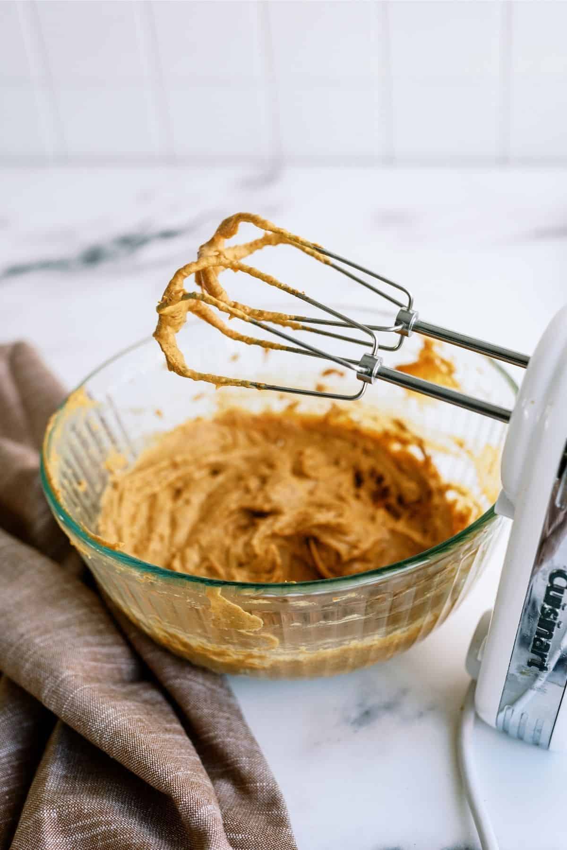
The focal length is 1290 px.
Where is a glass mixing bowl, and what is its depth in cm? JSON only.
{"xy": [245, 607], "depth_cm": 64.2}
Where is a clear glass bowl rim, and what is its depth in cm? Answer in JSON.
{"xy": [247, 585], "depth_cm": 62.9}
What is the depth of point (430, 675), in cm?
71.2
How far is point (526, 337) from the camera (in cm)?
94.5
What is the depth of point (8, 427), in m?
0.891
